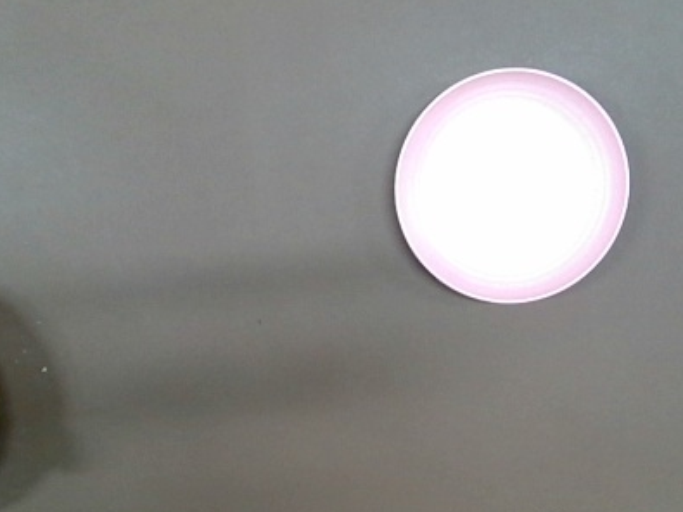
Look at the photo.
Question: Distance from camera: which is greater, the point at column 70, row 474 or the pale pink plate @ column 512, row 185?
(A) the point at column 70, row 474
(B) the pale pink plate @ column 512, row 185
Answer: (A)

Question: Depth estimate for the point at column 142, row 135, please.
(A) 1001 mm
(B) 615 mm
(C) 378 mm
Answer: (B)

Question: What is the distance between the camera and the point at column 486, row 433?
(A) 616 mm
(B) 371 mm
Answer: (A)

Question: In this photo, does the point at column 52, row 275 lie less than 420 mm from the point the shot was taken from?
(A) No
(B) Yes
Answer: (A)

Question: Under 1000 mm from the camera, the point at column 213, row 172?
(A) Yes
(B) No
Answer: (A)

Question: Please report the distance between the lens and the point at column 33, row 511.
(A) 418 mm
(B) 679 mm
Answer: (B)

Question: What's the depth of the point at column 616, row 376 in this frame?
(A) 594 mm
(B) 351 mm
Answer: (A)

